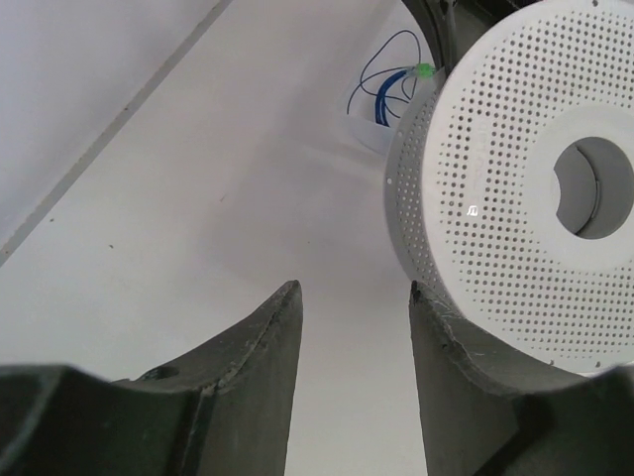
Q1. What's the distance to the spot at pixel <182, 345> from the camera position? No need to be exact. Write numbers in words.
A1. seventeen inches

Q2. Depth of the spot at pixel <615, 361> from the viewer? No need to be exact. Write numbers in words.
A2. nine inches

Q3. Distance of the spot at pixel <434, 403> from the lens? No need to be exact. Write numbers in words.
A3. four inches

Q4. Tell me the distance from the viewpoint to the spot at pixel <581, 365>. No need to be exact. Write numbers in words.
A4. eight inches

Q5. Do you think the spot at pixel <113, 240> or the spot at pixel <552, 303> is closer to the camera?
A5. the spot at pixel <552, 303>

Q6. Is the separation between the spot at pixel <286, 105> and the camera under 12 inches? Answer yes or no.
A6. no

